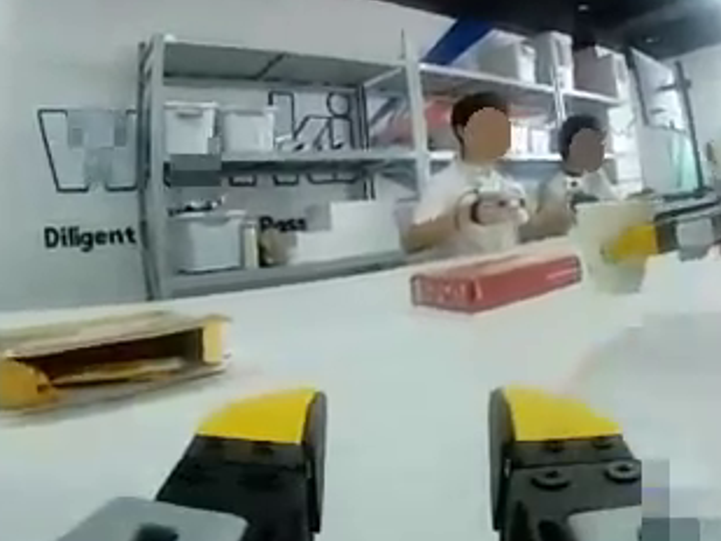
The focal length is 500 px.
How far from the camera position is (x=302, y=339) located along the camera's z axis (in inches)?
24.78

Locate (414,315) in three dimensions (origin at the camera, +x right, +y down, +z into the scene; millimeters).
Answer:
(74, 65, 701)

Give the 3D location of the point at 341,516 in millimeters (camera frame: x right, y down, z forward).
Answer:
(-12, 121, 221)

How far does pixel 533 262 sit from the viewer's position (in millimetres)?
721

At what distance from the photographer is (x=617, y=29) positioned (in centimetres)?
410.0

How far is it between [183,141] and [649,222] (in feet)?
6.903

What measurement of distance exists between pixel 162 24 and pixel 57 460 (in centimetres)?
285.5

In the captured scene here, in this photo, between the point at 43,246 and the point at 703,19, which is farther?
the point at 703,19

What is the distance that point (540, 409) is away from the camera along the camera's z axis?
104 mm

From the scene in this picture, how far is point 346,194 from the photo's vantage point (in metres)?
3.215

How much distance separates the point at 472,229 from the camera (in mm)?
1599

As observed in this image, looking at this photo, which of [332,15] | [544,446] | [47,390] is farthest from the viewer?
[332,15]

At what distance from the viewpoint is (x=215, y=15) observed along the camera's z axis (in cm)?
265.8

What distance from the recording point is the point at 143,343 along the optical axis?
44.7 cm

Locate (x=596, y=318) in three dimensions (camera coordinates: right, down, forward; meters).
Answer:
(0.262, 0.063, 0.517)

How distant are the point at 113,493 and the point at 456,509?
183 millimetres

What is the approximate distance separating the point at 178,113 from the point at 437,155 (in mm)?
1547

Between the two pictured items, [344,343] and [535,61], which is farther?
[535,61]

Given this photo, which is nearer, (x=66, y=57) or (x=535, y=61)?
(x=66, y=57)

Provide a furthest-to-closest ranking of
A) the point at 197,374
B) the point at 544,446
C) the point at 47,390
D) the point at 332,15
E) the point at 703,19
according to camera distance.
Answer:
the point at 703,19
the point at 332,15
the point at 197,374
the point at 47,390
the point at 544,446

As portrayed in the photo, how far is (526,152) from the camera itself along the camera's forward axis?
11.610ft

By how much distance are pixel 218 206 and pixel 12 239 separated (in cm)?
117.9

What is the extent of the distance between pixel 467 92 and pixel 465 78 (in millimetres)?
462
